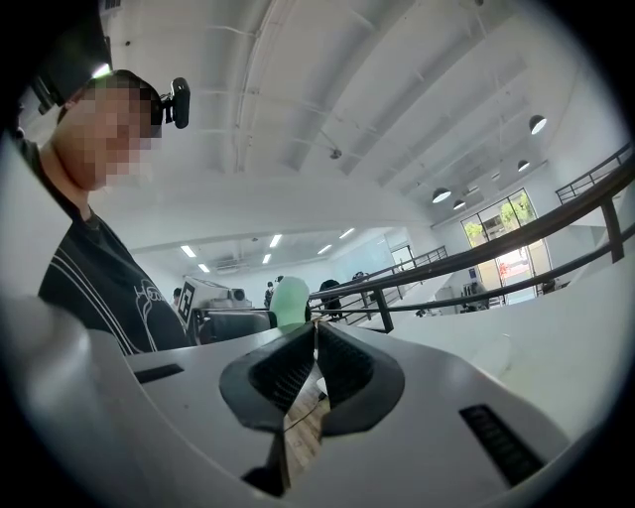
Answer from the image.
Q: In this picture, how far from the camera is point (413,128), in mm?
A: Close to 2802 millimetres.
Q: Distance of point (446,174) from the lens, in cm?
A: That's 451.6 centimetres.
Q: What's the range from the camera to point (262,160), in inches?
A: That's 111.1 inches.
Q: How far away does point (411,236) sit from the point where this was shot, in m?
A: 5.694 metres or so.
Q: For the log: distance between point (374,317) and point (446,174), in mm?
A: That's roughly 6221 millimetres.
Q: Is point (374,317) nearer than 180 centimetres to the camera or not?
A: No.
